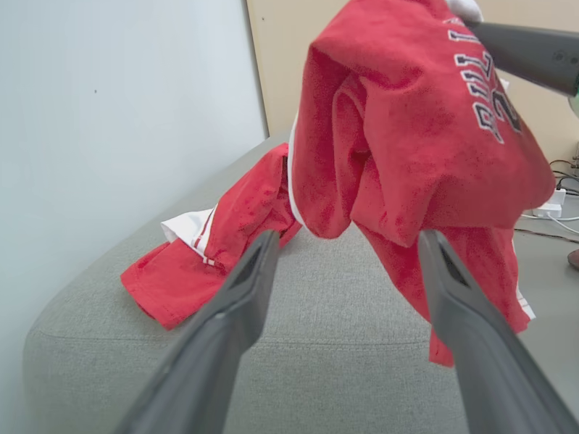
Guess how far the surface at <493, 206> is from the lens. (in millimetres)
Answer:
146 millimetres, roughly.
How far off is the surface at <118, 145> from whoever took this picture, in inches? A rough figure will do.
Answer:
28 inches from the camera.
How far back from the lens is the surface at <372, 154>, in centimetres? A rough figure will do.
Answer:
It's about 17 centimetres away.
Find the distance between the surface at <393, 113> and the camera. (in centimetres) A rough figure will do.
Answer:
15 centimetres.
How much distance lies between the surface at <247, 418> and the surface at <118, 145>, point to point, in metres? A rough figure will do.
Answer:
It comes to 0.57 metres.
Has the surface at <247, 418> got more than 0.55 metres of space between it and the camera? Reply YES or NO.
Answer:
NO
